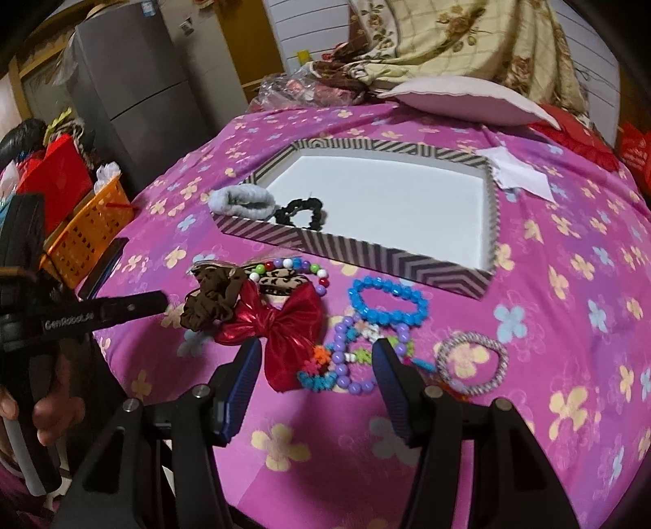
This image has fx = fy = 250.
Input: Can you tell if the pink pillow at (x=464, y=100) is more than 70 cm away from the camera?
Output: no
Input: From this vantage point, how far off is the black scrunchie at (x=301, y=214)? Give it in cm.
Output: About 31.2 cm from the camera.
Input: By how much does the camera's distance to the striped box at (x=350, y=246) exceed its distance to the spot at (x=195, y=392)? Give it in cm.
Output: Depth difference is 14.4 cm.
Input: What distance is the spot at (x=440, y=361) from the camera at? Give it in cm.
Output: 15.0 cm from the camera.
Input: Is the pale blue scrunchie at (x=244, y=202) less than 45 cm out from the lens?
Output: yes
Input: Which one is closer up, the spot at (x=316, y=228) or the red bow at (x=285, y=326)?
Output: The red bow at (x=285, y=326) is nearer the lens.
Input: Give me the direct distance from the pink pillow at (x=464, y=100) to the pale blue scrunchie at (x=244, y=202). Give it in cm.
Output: It's about 49.9 cm.
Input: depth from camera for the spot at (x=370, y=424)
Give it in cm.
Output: The depth is 14.9 cm.
